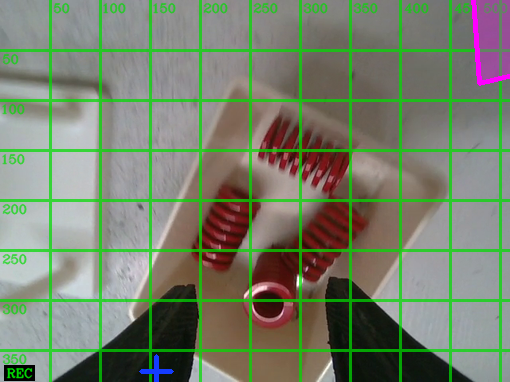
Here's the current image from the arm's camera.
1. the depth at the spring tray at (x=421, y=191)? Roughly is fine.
15 cm
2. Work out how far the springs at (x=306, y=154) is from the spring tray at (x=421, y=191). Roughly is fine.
7 cm
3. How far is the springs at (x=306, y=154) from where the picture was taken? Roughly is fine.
19 cm
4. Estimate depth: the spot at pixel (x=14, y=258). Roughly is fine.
25 cm
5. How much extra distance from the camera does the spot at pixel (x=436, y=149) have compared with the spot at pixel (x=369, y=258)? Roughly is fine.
3 cm
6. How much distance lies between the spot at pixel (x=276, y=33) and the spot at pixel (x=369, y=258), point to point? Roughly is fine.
15 cm
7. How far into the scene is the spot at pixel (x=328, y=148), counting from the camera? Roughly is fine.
18 cm
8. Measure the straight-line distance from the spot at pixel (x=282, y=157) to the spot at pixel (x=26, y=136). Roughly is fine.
20 cm
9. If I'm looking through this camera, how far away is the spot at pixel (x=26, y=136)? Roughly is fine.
23 cm
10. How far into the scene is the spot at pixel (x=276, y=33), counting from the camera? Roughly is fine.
20 cm
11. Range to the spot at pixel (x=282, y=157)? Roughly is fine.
19 cm
